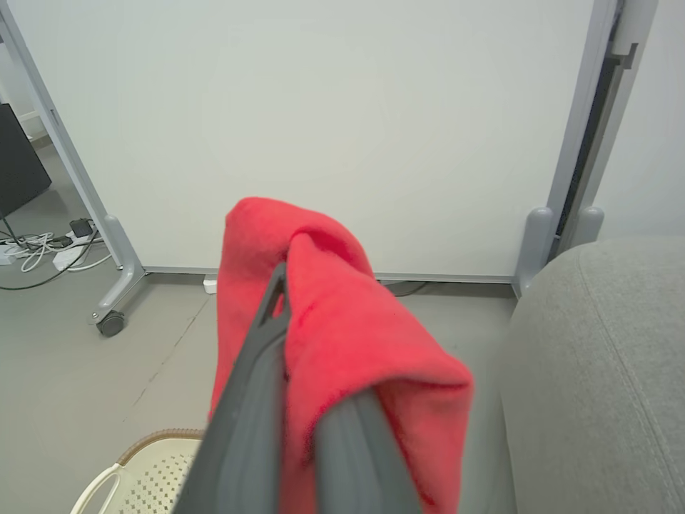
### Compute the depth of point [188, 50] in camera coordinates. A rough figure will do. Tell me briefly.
Around 56 centimetres.

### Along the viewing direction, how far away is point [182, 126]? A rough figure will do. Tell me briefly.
Depth: 65 centimetres.

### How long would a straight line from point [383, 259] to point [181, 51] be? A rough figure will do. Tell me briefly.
approx 56 centimetres

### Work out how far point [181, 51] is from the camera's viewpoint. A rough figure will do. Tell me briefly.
The depth is 56 centimetres.

